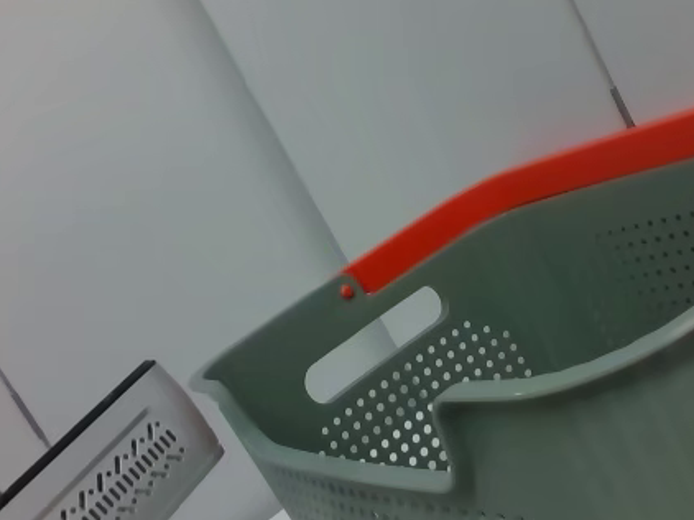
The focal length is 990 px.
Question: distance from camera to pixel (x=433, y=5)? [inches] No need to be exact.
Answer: That's 25 inches.

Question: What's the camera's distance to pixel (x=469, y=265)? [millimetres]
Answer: Approximately 653 millimetres.

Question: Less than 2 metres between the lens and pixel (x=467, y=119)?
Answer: Yep

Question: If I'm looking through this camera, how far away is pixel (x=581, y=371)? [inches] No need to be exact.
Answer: The camera is 11 inches from pixel (x=581, y=371).

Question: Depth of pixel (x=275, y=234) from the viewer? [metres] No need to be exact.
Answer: 0.89 metres or so.

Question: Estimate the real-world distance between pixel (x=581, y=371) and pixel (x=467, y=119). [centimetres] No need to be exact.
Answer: Roughly 42 centimetres.

